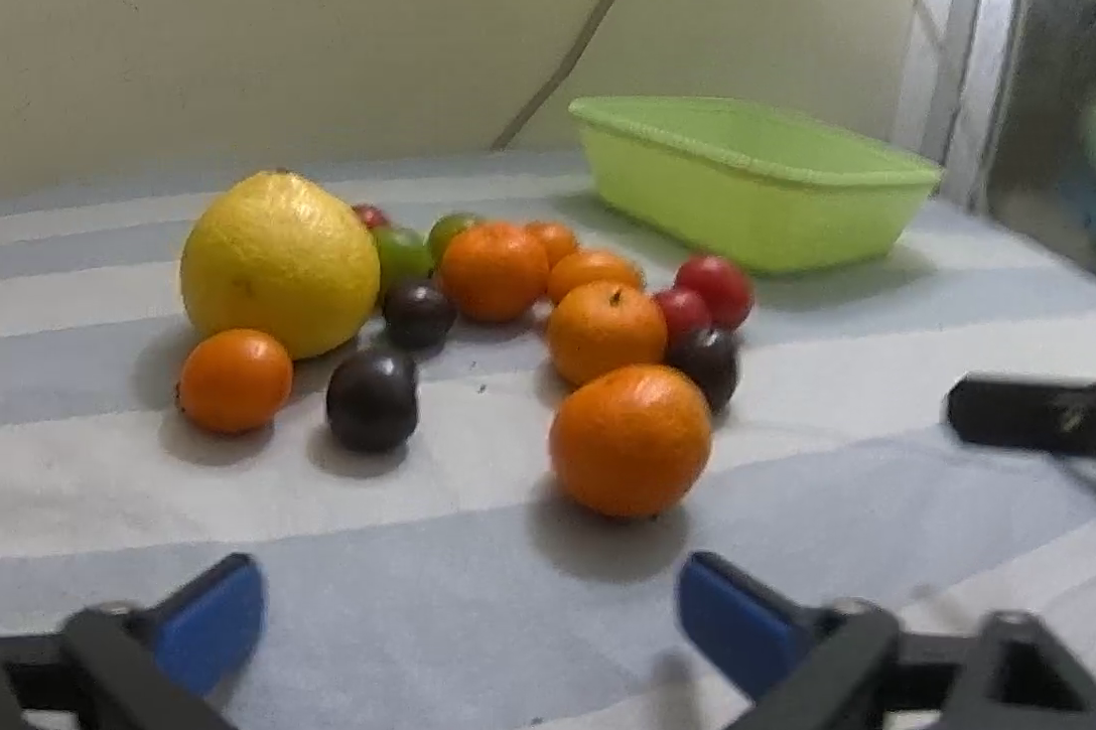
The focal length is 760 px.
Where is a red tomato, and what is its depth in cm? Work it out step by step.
Location: (717, 282)
Edges: (689, 258), (747, 315)
Span in pixels = sqrt((747 - 689)**2 + (315 - 258)**2) = 81 px
Actual span ~ 3.1 cm
Distance = focal length * actual span / span in pixels = 760 * 3.1 / 81 = 29.1 cm
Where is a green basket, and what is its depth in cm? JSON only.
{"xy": [757, 186], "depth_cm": 30.6}
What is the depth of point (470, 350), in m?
0.261
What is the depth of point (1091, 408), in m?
0.128
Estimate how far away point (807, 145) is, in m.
0.446
